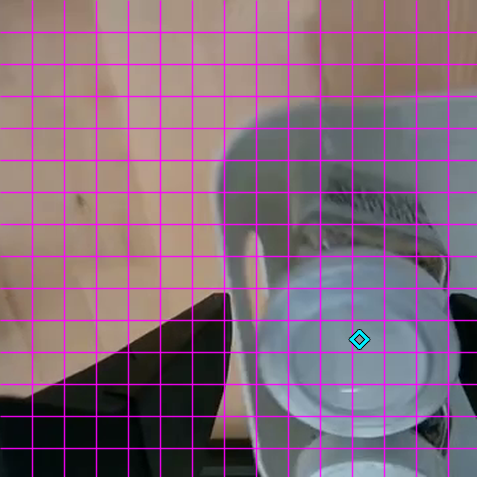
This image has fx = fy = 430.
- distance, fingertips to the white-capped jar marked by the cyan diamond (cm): 2
